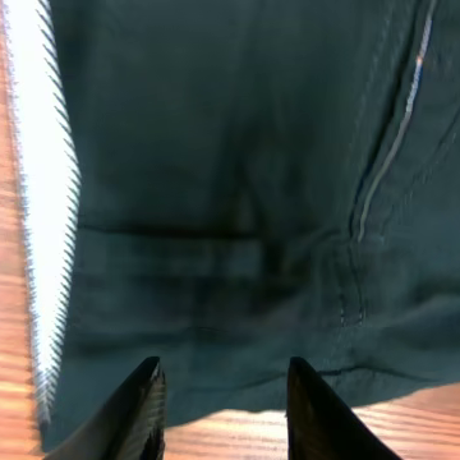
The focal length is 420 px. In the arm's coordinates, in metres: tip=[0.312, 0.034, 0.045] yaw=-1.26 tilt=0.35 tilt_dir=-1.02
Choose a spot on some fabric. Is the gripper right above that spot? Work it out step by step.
Fabric: at (435, 276)
Going straight down, the gripper lands at: (169, 266)
Gap right in the image ≈ 0.131 m
Gap up in the image ≈ -0.028 m
Image right, in the arm's axes = (cos(yaw), sin(yaw)) = (cos(-1.26), sin(-1.26)) = (0.306, -0.952)
Image up, in the arm's axes = (-sin(yaw), cos(yaw)) = (0.952, 0.306)
Move = gap right × image right + gap up × image up = 0.131 × (0.306, -0.952) + (-0.028) × (0.952, 0.306) = (0.013, -0.133) m
Goal = tip + move = (0.312, 0.034) + (0.013, -0.133) = (0.325, -0.099) m
Distance to move = √(0.013² + (-0.133)²) = 0.134 m
Lined up (within 0.02 m)? 0.134 ≥ 0.02, so no
